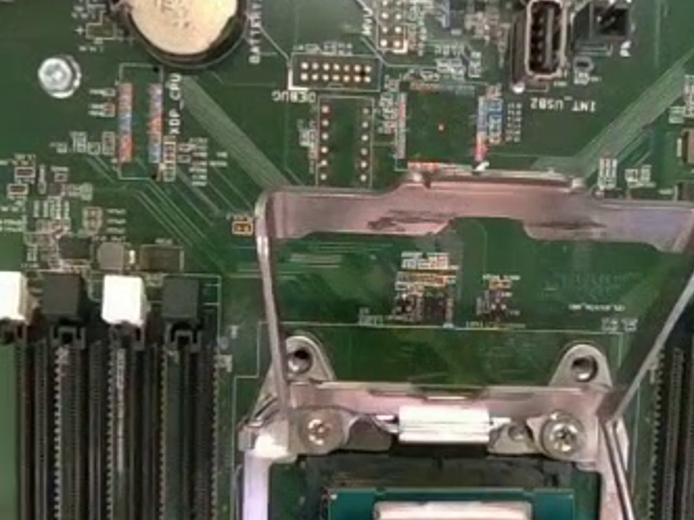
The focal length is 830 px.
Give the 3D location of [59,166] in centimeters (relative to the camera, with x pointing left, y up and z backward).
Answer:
(5.5, 1.8, -16.4)

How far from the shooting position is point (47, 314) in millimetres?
148

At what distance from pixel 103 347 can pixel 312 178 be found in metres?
0.05

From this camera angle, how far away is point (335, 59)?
162 mm

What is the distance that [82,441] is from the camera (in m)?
0.16

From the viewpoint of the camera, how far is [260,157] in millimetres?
163

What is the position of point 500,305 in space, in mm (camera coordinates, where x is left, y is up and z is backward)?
(-31, -9, -163)

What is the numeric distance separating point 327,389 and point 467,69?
2.68 inches

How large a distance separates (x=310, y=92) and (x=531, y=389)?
0.07m

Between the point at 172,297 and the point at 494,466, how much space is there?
0.07 meters

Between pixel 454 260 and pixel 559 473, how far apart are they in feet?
0.15

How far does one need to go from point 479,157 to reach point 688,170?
0.04 metres

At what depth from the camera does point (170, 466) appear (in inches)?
6.48

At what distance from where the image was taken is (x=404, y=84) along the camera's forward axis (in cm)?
16.2

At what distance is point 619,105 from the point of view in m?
0.16

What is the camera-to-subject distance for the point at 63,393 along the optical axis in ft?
0.54

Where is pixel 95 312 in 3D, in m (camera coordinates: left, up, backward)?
(0.046, -0.010, -0.155)

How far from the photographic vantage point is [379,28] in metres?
0.16
